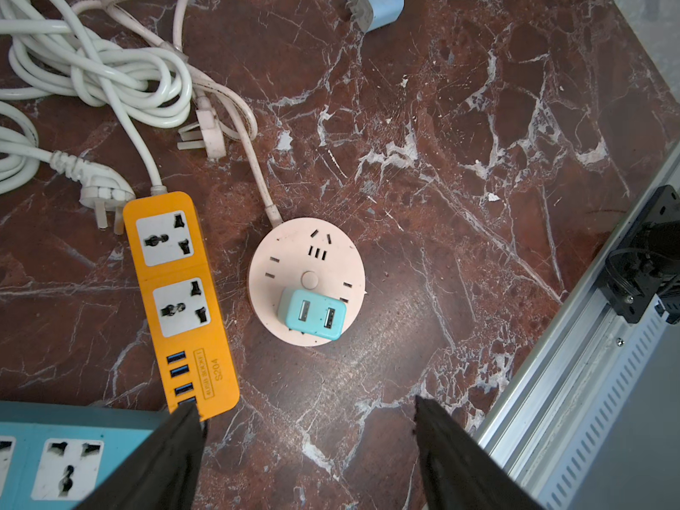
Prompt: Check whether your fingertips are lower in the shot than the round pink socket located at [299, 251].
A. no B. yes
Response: B.

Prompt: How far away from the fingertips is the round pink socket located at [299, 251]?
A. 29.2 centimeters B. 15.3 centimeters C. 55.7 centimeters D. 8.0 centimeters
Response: B.

